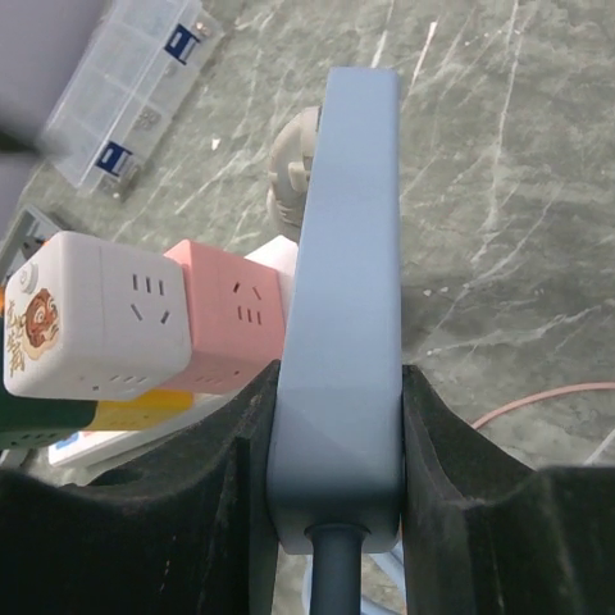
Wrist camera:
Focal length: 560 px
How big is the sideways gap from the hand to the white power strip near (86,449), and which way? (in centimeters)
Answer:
left: 20.9 centimeters
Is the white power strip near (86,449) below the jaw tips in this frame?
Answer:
yep
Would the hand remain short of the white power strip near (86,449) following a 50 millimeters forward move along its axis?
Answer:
yep
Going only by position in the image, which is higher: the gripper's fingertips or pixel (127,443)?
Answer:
the gripper's fingertips
